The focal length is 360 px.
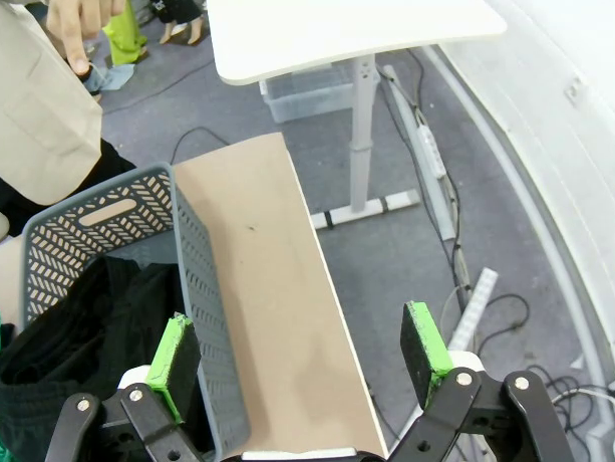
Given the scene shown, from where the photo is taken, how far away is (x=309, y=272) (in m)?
0.42

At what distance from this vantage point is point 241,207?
1.536ft

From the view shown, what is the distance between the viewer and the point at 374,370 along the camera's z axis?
1.20 m

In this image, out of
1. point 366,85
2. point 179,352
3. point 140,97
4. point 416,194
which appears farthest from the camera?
point 140,97

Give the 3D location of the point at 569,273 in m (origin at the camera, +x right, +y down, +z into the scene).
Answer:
(1.055, 0.166, 1.199)

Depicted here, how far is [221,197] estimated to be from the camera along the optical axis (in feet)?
1.57

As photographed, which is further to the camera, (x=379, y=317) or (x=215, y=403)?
(x=379, y=317)

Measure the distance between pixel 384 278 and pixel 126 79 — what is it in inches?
75.73

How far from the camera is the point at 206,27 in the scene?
6.873ft

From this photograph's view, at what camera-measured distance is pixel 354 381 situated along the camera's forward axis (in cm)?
36.4

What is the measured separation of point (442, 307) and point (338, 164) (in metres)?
0.74

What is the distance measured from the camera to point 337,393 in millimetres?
362

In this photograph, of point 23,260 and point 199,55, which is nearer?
point 23,260

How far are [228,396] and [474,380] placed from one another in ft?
0.94

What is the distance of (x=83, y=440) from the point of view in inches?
2.70

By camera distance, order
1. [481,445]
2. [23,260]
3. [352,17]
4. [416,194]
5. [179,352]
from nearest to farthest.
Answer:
[179,352]
[23,260]
[352,17]
[481,445]
[416,194]

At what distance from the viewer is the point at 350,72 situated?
1.66m

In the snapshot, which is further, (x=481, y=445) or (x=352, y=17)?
(x=481, y=445)

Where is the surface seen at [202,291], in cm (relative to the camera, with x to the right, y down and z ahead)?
(-10.3, 5.9, 34.3)

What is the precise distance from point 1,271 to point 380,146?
1.46 meters

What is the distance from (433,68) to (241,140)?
1.08 m

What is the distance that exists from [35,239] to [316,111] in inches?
57.80

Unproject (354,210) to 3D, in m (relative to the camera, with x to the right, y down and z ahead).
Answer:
(0.180, -0.079, 1.391)
